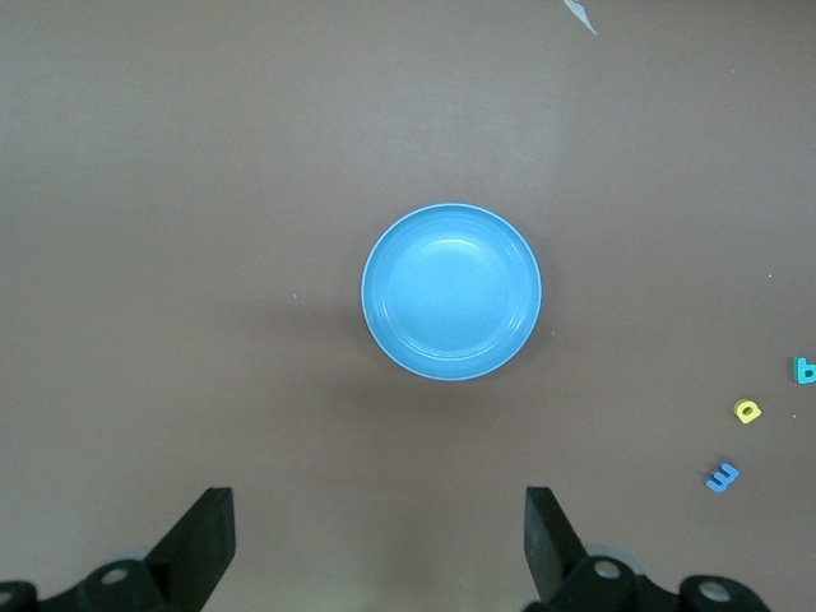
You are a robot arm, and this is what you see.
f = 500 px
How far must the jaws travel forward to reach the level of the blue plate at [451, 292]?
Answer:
around 0.402 metres
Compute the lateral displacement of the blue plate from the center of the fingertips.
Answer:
right: 0.055 metres
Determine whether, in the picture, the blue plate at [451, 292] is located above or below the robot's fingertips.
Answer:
above
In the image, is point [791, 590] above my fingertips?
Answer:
no
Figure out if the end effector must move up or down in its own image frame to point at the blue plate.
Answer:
up
